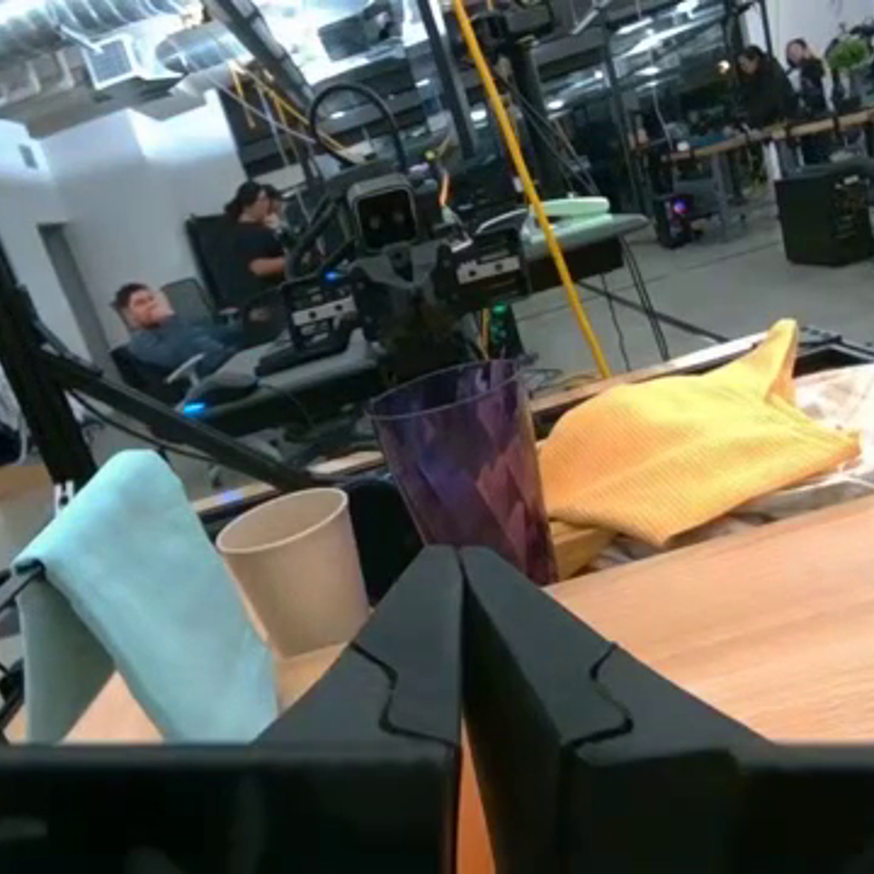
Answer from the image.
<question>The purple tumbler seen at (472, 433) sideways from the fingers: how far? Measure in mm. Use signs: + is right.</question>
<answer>+30</answer>
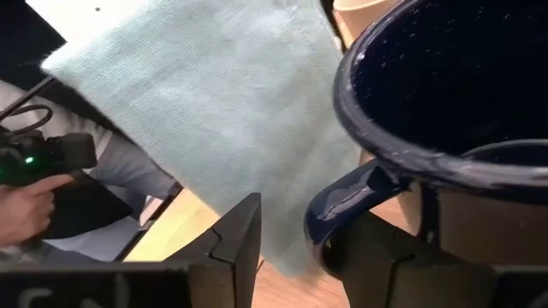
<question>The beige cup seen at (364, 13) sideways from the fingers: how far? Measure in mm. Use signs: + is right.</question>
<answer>+56</answer>
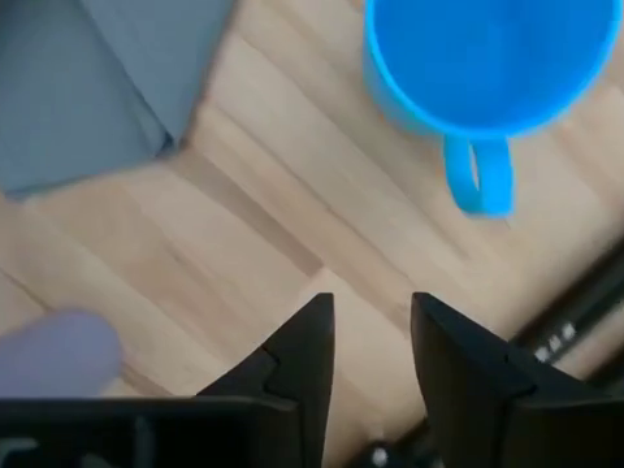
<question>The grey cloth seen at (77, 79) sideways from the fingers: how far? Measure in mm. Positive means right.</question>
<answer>-152</answer>
